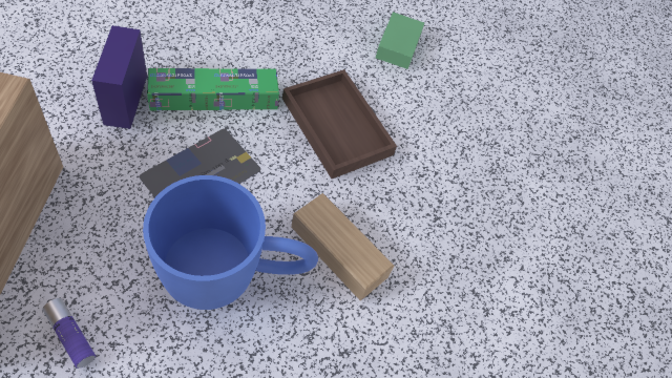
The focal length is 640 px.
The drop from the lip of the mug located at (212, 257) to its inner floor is 2.5 inches.
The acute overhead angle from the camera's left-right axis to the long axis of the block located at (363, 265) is 47 deg.
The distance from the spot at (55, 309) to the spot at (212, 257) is 4.5 inches.
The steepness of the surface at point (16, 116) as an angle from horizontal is 90 deg.
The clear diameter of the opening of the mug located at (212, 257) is 2.9 inches.
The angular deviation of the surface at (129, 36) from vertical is 90 deg.
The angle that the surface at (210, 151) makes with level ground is 0 deg.
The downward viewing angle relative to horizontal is 57 deg.
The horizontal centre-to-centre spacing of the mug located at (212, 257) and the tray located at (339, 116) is 7.0 inches.
